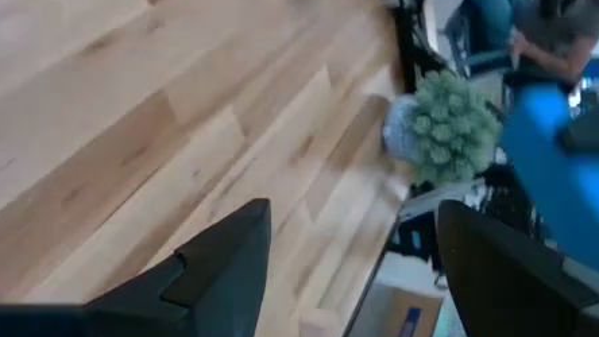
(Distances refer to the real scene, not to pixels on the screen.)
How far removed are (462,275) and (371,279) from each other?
548mm

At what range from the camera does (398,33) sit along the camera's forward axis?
0.594 metres

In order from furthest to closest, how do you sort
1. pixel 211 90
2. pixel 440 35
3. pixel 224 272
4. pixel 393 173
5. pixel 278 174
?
pixel 393 173, pixel 440 35, pixel 278 174, pixel 211 90, pixel 224 272

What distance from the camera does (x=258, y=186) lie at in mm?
370

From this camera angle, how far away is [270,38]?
1.173 feet

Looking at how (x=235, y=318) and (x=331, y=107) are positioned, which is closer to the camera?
(x=235, y=318)

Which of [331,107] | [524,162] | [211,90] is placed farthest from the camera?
[331,107]

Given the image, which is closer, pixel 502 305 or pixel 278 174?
pixel 502 305

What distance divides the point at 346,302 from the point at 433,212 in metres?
0.294

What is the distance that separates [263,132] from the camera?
0.366m

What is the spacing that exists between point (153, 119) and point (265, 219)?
0.199m

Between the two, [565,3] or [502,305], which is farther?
[565,3]

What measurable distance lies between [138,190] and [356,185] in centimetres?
31.6

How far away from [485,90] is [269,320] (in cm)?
36.2

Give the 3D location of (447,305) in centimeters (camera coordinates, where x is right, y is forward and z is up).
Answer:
(97.4, 287.5, -90.0)

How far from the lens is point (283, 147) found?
39.5 centimetres

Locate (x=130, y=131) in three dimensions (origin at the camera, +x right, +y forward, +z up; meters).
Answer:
(-0.099, 0.259, 0.022)

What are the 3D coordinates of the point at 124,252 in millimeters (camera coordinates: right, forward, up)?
(-103, 267, -50)

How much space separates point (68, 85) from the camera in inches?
8.83

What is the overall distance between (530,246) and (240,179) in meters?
0.285

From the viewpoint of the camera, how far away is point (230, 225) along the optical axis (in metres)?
0.088

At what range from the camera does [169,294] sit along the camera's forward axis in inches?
2.46

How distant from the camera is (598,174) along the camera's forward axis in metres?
0.127
